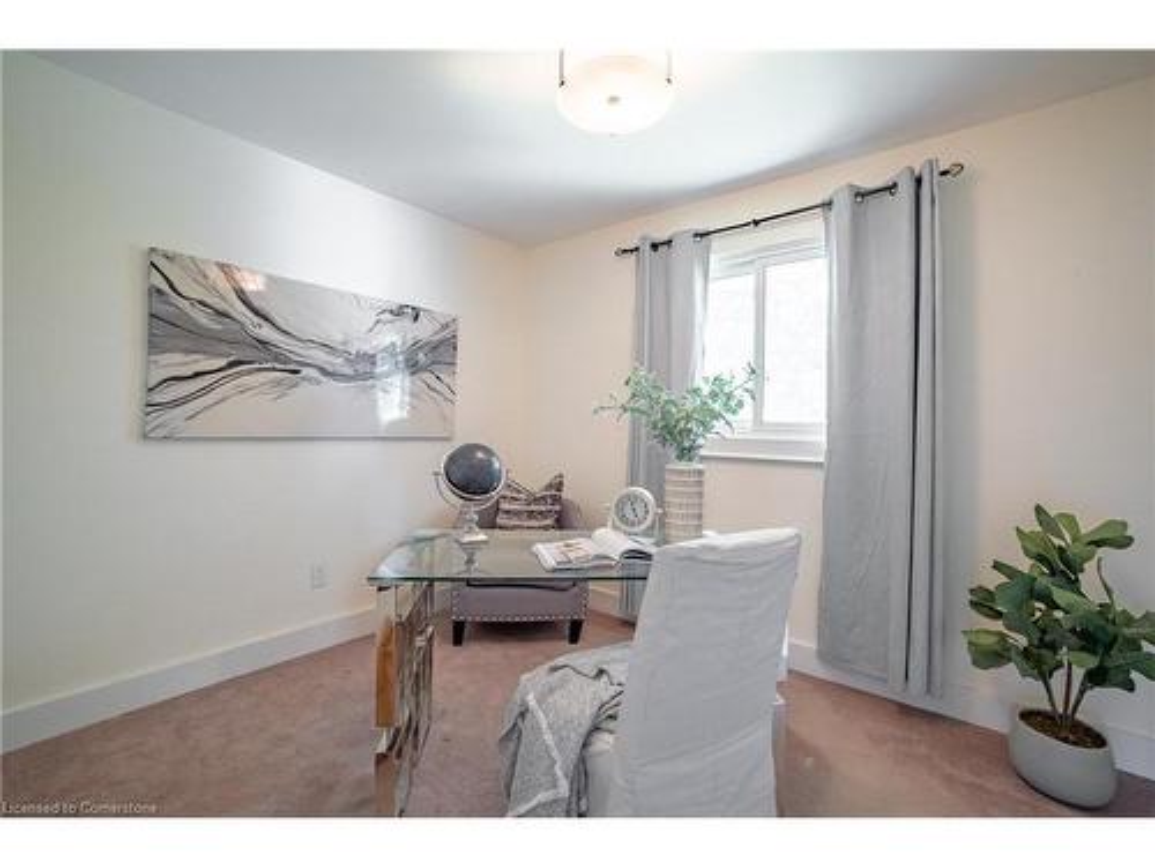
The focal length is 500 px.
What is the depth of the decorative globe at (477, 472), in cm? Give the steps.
Opposite edges: (439, 472), (506, 472)
Physical size ≈ 23.6 cm
Apparent size = 506 - 439 = 67 px
Distance = focal length × physical size / apparent size = 500 × 23.6 / 67 = 176.1 cm
